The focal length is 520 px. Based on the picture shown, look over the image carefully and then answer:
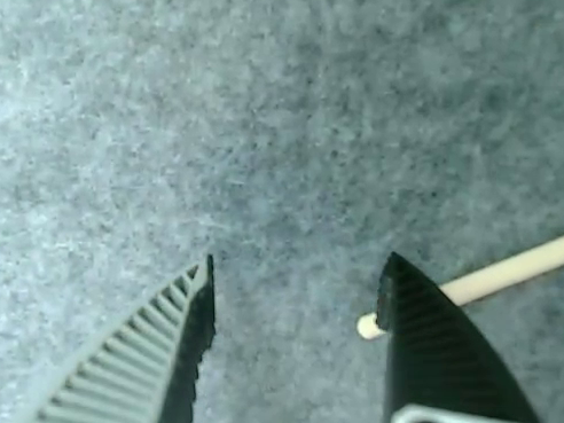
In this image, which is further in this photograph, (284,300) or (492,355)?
(284,300)

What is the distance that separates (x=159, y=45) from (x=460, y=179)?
7.5cm

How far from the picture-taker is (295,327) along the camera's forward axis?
0.437 feet

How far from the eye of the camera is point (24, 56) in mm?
114

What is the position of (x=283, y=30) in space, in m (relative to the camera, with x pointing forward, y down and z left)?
(0.112, -0.040, 0.000)

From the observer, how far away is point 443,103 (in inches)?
4.57

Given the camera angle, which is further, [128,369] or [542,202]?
[542,202]

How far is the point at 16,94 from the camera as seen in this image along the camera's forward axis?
0.117 meters

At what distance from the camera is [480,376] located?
88 millimetres

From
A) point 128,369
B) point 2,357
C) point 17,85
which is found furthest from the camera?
point 2,357

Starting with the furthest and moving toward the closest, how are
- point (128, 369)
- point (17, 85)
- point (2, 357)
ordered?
point (2, 357) → point (17, 85) → point (128, 369)

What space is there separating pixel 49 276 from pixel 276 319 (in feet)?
0.193

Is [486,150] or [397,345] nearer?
[397,345]

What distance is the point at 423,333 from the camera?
98 millimetres

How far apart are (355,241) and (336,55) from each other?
0.144ft

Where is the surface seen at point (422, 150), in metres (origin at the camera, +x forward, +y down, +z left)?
(0.119, -0.014, -0.032)

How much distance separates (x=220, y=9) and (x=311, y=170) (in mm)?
41

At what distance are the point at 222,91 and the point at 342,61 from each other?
27mm

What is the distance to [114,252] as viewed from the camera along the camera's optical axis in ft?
0.419

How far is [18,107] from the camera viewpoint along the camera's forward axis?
0.118 metres

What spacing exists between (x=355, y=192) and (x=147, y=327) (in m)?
0.056

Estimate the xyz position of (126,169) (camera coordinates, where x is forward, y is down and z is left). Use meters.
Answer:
(0.122, -0.010, 0.037)

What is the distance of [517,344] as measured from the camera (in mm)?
134
